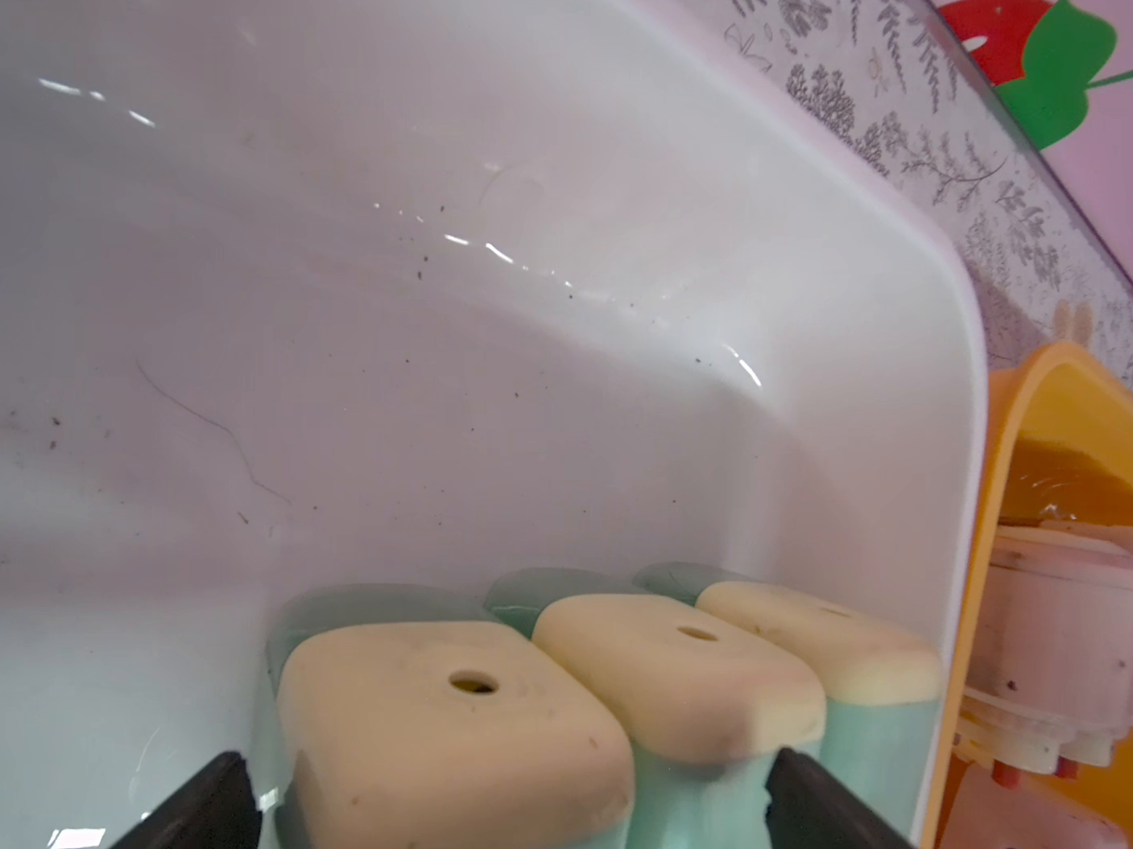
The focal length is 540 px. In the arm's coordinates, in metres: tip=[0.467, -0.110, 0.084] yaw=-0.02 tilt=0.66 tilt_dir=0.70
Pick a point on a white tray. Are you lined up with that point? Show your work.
White tray: at (159, 381)
Going straight down, the gripper lands at: (518, 769)
Offset right in the image ≈ -0.054 m
Offset up in the image ≈ 0.067 m
Image right, in the arm's axes = (cos(yaw), sin(yaw)) = (cos(-0.02), sin(-0.02)) = (1.000, -0.020)
Image up, in the arm's axes = (-sin(yaw), cos(yaw)) = (0.020, 1.000)
Move = offset right × image right + offset up × image up = -0.054 × (1.000, -0.020) + 0.067 × (0.020, 1.000) = (-0.053, 0.068) m
Goal = tip + move = (0.467, -0.110) + (-0.053, 0.068) = (0.414, -0.042) m
Distance to move = √((-0.053)² + 0.068²) = 0.086 m
Lined up (within 0.02 m)? 0.086 ≥ 0.02, so no
